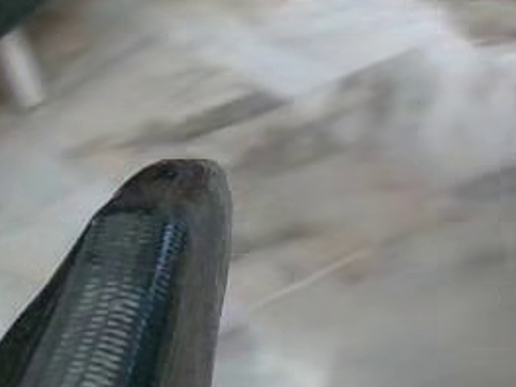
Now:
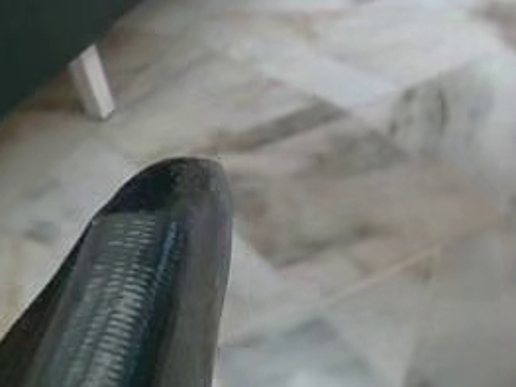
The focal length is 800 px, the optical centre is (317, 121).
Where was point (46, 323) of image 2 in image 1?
on the gripper
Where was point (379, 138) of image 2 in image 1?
[315, 130]
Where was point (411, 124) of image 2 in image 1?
[349, 115]
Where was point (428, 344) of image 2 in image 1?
[351, 355]
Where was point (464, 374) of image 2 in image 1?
out of view
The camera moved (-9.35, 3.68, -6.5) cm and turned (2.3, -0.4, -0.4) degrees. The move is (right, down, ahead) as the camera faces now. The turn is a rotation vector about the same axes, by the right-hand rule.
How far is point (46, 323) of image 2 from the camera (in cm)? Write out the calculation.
Match in image 1: it moves with the camera, so can't triangulate
Depth ~ 6.3 cm
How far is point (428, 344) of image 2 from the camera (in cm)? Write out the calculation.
Match in image 1: (351, 355)
Lens distortion: small
With the camera's turn undone = (351, 355) rotated by (-2.3, 0.4, 0.4) degrees = (355, 391)
Shift in x = 355 - 428 = -73 px
Pixels from centre = 355 - 317 = 38 px
Depth = (focal length * move right - pixels from centre * move ahead) / shift = (800 * (-9.35) - 38 * (-6.5)) / (-73) = (-7480 - (-247)) / (-73) = -7233 / (-73) = 99.1 cm
